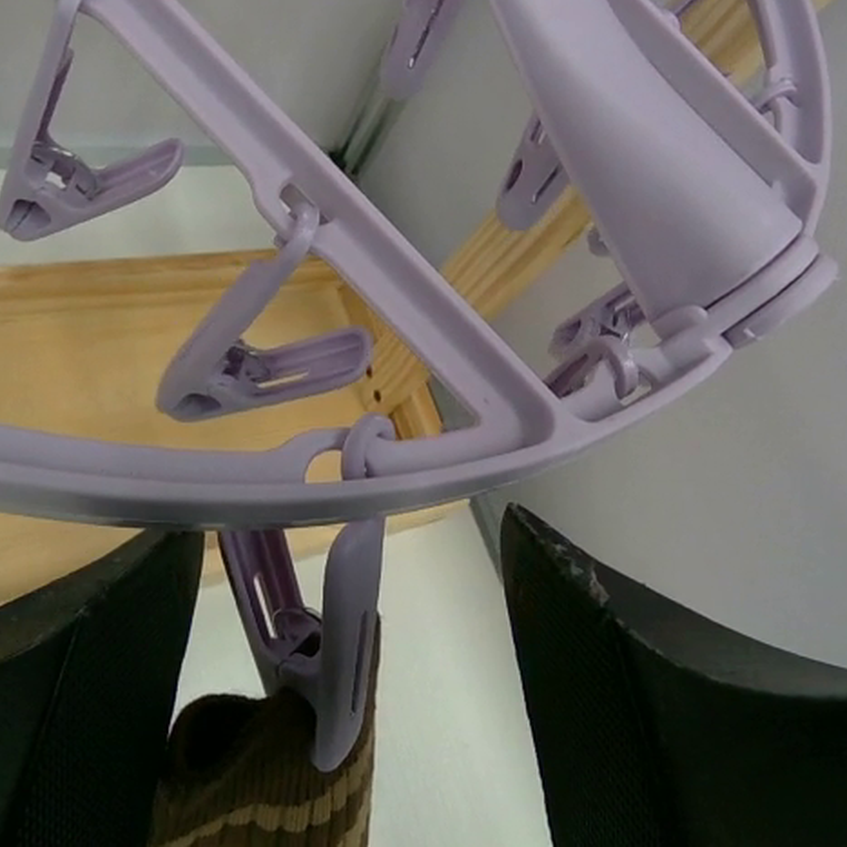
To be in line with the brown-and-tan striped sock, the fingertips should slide 0.017 m to the left.
